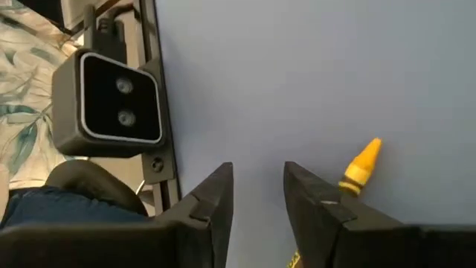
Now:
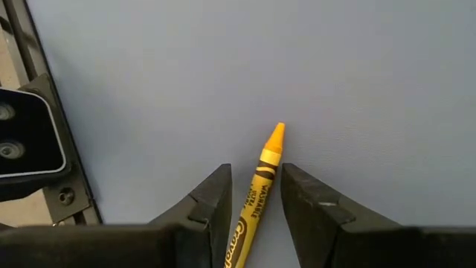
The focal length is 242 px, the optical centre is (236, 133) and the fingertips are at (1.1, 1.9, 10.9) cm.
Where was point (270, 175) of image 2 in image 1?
[353, 191]
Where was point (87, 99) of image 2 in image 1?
[185, 83]
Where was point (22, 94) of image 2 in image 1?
[141, 73]
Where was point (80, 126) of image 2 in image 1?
[176, 107]
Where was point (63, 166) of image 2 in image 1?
[159, 139]
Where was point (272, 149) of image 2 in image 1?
[361, 165]
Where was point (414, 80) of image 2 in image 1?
out of view
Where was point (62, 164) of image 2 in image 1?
[159, 137]
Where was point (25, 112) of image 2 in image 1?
[139, 88]
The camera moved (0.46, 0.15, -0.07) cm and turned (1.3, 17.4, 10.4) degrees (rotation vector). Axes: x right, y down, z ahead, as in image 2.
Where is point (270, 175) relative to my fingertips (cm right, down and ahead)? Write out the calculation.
Same point in image 1: (353, 191)
Lens distortion: small, but the parallax is too slight for a reliable depth
Estimated depth ≈ 10.4 cm
Right of the camera = (x - centre x) · depth / focal length = (270 - 236) · 10.4 / 242 = 1.5 cm
Down from the camera = (y - centre y) · depth / focal length = (175 - 133) · 10.4 / 242 = 1.8 cm
Offset = (right, down, depth) - fingertips = (1.5, 1.8, 10.4) - (1.1, 1.9, 10.9) = (0.4, -0.1, -0.5) cm
Would closing now pinch that exact spot? yes
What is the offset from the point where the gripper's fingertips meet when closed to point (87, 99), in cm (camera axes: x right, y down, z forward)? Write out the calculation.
Same point in image 1: (185, 83)
Lens distortion: small
Without the rotation = (185, 83) rotated by (-1.3, -17.4, -10.4) degrees = (92, 101)
Parallax in x = 92 - 87 = 5 px, too small to triangulate
Estimated depth ≈ 13.3 cm
Right of the camera = (x - centre x) · depth / focal length = (87 - 236) · 13.3 / 242 = -8.2 cm
Down from the camera = (y - centre y) · depth / focal length = (99 - 133) · 13.3 / 242 = -1.9 cm
Offset = (right, down, depth) - fingertips = (-8.2, -1.9, 13.3) - (1.1, 1.9, 10.9) = (-9.3, -3.8, 2.4) cm
Would closing now pinch that exact spot? no
